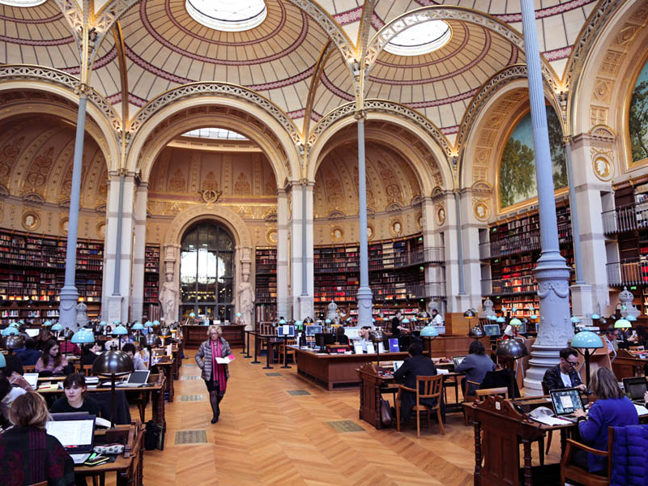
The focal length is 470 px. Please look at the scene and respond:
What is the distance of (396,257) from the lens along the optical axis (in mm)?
22455

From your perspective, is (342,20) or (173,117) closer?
(342,20)

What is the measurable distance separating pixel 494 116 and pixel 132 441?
18553 millimetres

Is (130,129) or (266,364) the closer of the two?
(266,364)

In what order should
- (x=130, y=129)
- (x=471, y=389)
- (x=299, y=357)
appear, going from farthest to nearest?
1. (x=130, y=129)
2. (x=299, y=357)
3. (x=471, y=389)

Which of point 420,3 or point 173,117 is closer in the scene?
point 420,3

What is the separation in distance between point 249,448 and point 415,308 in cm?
1667

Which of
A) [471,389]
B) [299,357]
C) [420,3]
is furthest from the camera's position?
[420,3]

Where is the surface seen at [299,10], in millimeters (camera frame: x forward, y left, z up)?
(16861, 872, 8282)

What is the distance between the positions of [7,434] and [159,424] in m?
3.54

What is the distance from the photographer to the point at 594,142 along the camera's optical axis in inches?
553

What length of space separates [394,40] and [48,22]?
41.1 ft

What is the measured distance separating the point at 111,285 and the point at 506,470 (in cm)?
1727

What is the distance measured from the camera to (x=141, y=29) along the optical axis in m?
17.6

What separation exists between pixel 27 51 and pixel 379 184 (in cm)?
1541

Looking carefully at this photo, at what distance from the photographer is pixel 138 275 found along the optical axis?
1992 cm

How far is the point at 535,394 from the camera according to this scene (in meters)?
6.35

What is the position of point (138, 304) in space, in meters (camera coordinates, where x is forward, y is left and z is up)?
(19.59, 7.59, -2.50)

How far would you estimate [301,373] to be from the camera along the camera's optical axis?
37.5 feet

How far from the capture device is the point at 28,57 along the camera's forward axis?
1732 cm

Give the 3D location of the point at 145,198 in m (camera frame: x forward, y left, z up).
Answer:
(20.06, 7.47, 1.88)

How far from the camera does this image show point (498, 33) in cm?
1513

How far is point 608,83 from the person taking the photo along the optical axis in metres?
14.0
